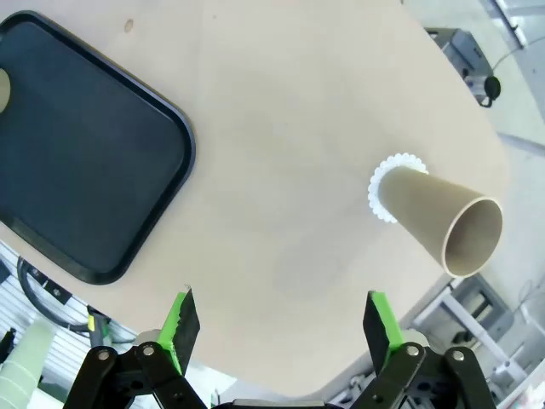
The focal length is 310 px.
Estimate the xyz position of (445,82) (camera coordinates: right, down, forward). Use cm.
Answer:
(23.5, -18.1, 34.7)

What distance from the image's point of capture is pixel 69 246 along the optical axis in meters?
0.35

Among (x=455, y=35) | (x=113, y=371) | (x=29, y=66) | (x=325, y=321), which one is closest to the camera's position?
(x=113, y=371)

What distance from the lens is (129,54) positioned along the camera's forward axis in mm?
282

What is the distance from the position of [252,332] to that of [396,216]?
0.897 feet

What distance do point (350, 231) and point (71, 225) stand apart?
1.229ft

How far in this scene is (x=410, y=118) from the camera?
0.36 m

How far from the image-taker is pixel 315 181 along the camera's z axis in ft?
1.23

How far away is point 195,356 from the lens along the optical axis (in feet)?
1.49

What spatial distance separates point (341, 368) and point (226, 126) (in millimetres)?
466

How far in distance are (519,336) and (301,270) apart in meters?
3.43

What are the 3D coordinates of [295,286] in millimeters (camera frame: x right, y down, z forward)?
(32, 101, 429)

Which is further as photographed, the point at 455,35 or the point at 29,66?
the point at 455,35

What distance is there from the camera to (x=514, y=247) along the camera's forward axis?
1714mm

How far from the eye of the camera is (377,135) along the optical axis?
0.36 m

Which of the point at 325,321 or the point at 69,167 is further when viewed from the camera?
the point at 325,321

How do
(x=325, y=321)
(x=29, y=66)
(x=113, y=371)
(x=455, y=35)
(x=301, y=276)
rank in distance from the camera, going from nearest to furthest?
1. (x=113, y=371)
2. (x=29, y=66)
3. (x=301, y=276)
4. (x=325, y=321)
5. (x=455, y=35)

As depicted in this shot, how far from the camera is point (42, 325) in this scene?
54.0cm

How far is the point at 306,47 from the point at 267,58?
4.6 centimetres

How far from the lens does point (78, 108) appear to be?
29.2cm

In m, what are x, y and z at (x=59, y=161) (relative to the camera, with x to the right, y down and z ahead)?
(-0.263, -0.066, 0.310)

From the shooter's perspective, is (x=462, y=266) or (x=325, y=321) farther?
(x=325, y=321)

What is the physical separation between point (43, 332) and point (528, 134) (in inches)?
92.30
